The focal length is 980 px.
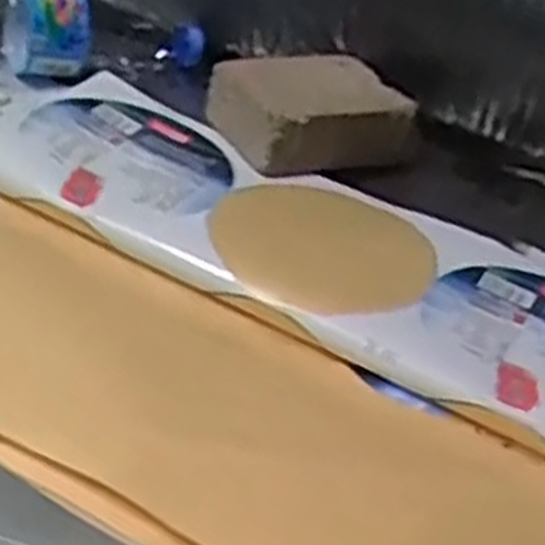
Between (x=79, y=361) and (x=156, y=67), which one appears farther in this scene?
(x=156, y=67)

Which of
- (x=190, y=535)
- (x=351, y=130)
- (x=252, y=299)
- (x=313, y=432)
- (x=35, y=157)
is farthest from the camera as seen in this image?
(x=351, y=130)

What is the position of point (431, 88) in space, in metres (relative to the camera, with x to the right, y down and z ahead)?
(0.138, -0.159, 0.917)

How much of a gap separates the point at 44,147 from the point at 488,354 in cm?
34.9

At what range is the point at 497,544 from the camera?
531 millimetres

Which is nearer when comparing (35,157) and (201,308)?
(201,308)

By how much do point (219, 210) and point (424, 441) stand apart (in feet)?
0.74

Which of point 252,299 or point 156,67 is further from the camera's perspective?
point 156,67

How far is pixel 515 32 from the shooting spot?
2.823 feet

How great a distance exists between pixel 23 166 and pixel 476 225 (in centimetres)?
33.9

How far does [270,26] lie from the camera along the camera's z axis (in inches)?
37.09

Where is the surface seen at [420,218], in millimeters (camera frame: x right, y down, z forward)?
(111, -39, 774)

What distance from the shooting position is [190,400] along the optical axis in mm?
555

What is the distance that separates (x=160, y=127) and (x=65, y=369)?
311 mm

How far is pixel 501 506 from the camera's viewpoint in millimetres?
560

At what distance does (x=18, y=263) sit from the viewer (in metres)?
0.64

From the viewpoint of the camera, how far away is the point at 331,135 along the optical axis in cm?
79.4

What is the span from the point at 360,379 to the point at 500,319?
114mm

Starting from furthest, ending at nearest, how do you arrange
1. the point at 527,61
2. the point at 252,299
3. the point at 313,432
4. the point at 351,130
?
the point at 527,61 → the point at 351,130 → the point at 252,299 → the point at 313,432

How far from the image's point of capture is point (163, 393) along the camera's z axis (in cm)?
55.5

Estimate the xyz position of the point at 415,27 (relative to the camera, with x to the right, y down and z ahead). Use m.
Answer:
(0.127, -0.217, 0.944)

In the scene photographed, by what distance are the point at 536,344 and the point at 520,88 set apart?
369 millimetres

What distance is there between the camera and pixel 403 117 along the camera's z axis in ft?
2.76
